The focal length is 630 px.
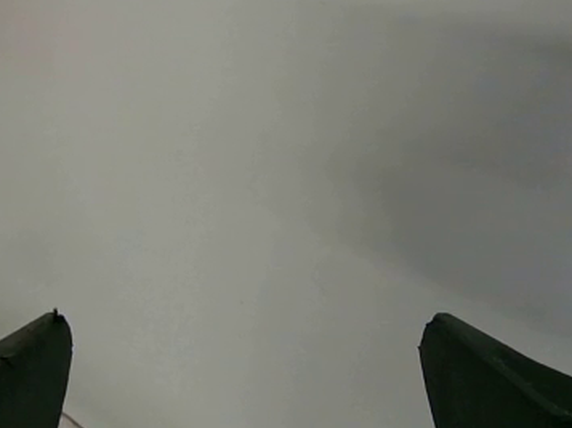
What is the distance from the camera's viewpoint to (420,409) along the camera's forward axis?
0.293 meters

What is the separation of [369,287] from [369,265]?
1.1 cm

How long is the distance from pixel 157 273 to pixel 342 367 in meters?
0.131

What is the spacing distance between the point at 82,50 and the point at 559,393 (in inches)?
13.01

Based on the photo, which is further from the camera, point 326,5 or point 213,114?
point 213,114

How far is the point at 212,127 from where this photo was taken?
31.8cm

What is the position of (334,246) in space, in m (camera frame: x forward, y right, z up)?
(0.295, 0.022, -0.015)

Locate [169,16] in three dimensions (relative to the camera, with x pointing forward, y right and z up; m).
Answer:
(0.313, -0.058, 0.097)

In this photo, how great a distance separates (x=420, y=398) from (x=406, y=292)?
2.08 inches

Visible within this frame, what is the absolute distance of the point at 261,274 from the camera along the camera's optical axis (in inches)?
12.90

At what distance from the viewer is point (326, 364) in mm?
320

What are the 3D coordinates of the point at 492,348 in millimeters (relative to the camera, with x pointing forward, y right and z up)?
(117, 38, -25)

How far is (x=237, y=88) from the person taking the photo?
300mm

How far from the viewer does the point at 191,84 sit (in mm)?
317

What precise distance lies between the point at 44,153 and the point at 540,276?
31.6cm

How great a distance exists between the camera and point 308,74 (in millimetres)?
275

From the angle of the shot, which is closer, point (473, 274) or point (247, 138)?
point (473, 274)

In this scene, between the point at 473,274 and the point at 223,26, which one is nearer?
the point at 473,274

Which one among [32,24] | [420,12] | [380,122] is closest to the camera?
[420,12]

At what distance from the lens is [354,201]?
280 millimetres

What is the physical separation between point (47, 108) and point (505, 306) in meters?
0.298

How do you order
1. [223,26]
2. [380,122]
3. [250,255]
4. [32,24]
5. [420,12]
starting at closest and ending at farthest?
[420,12]
[380,122]
[223,26]
[250,255]
[32,24]

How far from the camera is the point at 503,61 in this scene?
0.226m
